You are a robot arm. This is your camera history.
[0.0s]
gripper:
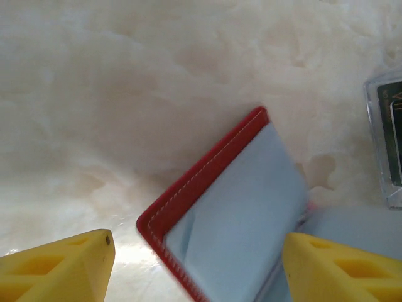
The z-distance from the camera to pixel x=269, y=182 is 6 inches.
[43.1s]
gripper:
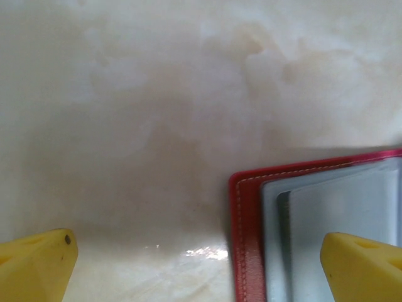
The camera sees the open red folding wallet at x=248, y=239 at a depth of 4 inches.
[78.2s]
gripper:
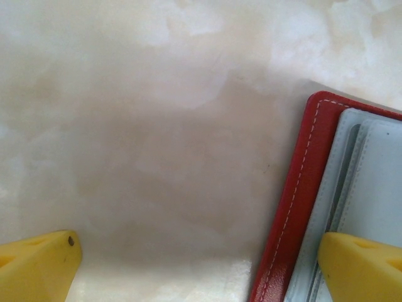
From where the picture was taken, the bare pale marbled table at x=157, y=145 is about 4 inches away.
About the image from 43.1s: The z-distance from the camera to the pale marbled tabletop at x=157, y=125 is 4 inches.
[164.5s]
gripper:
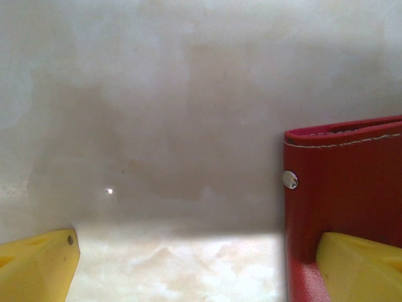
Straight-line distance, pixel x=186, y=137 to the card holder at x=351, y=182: 2 inches.
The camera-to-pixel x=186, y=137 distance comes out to 3 inches.
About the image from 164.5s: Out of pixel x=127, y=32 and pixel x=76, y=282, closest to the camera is pixel x=127, y=32.
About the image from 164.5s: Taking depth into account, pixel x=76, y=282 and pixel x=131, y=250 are 1 inch apart.
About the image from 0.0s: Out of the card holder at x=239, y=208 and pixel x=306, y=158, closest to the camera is the card holder at x=239, y=208.
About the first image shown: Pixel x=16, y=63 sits 4 inches from the camera.
